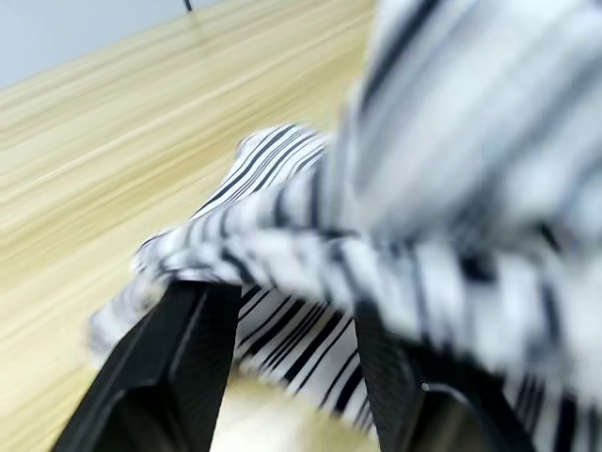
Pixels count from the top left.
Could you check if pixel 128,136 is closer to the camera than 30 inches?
yes

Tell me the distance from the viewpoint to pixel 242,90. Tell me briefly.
Close to 12.7 inches.

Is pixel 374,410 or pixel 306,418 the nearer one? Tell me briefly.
Going with pixel 374,410.

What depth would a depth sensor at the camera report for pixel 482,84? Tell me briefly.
2.1 inches, roughly.

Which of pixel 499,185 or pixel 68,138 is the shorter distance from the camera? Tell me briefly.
That's pixel 499,185.

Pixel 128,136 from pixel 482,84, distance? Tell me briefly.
About 13.3 inches apart.

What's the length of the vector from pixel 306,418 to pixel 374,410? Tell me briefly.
My estimate is 2.0 inches.

